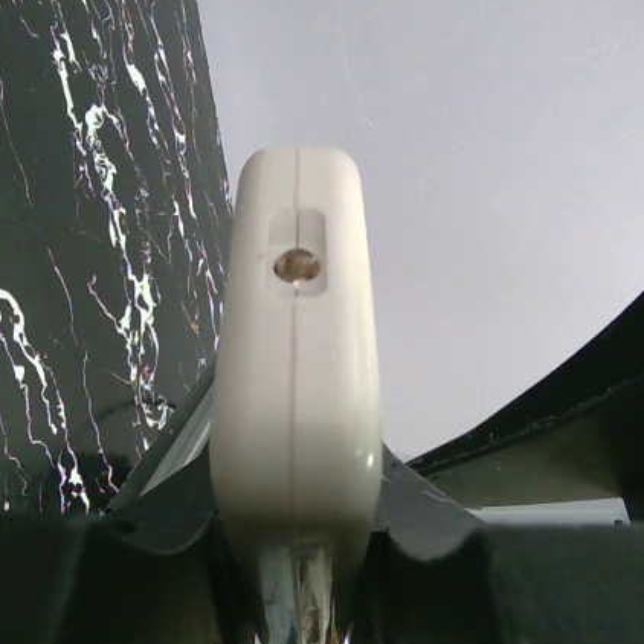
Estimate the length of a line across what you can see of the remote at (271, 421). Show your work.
Physical size ≈ 1.7 cm
Endpoints: (212, 421), (380, 421)
Size in pixels = 380 - 212 = 168 px
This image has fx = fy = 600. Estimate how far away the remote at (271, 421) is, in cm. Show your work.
Distance from the camera = focal length · physical size / size in pixels = 600 · 1.7 / 168 = 6.1 cm
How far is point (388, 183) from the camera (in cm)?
65.8
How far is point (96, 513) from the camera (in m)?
0.332
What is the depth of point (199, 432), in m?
0.498
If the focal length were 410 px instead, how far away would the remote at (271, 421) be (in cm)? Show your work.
Distance from the camera = focal length · physical size / size in pixels = 410 · 1.7 / 168 = 4.1 cm
